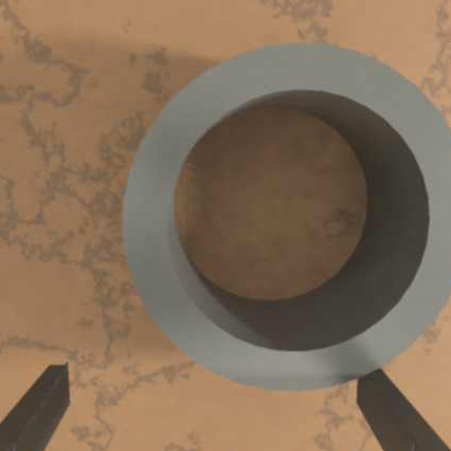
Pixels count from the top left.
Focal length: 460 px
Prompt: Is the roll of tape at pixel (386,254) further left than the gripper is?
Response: No

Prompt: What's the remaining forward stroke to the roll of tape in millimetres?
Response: 14 millimeters

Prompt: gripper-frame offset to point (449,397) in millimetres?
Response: 99 millimeters right, 29 millimeters down, 40 millimeters forward

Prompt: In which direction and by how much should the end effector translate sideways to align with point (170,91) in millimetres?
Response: 16 millimeters left

